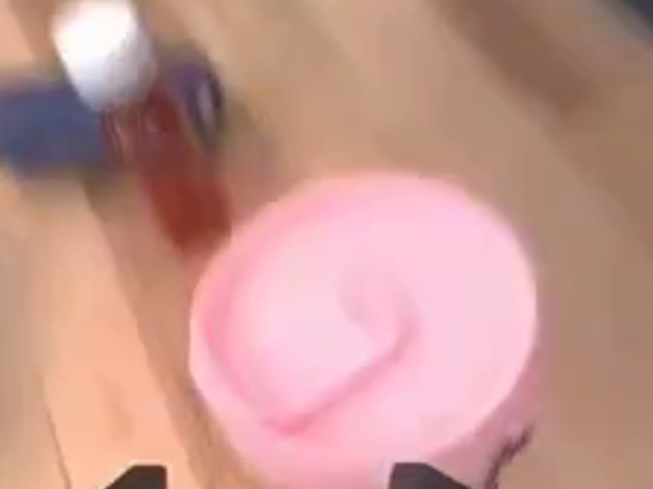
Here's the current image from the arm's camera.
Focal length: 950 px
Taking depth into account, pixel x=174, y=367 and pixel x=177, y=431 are 2.8 cm apart.
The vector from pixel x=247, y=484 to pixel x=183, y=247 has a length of 11.0 cm.
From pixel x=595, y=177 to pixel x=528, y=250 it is 3.9 cm.
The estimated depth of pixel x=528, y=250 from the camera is 35.6 cm.
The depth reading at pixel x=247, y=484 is 32.0 cm.
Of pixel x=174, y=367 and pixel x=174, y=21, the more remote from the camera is pixel x=174, y=21.
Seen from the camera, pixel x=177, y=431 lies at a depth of 33.7 cm.
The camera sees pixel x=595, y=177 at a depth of 36.9 cm.
